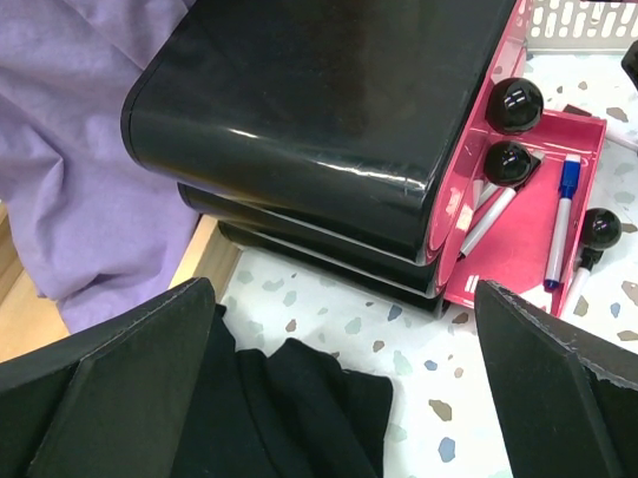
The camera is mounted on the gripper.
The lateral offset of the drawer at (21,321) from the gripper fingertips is twelve inches left.
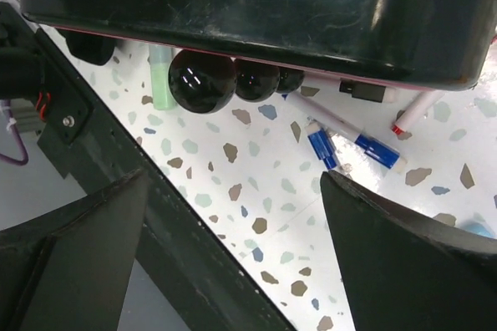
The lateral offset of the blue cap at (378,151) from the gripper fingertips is four inches right.
